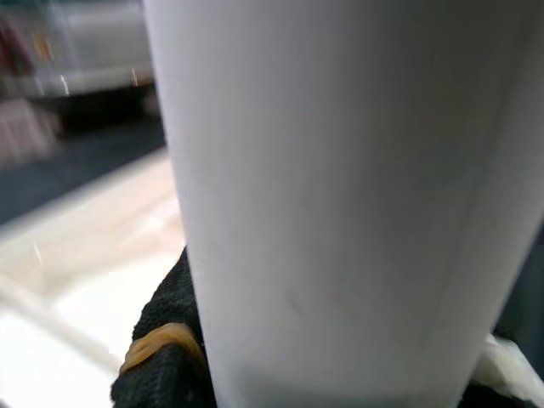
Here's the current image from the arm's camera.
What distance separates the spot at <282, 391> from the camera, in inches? approximately 2.4 in
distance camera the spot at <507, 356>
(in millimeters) approximately 60 mm
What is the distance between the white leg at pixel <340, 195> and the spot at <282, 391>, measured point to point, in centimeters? approximately 3.9 cm
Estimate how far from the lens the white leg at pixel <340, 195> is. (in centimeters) approximately 4.2 cm
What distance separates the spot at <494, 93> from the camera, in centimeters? approximately 3.7 cm
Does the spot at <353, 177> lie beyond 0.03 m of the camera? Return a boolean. true
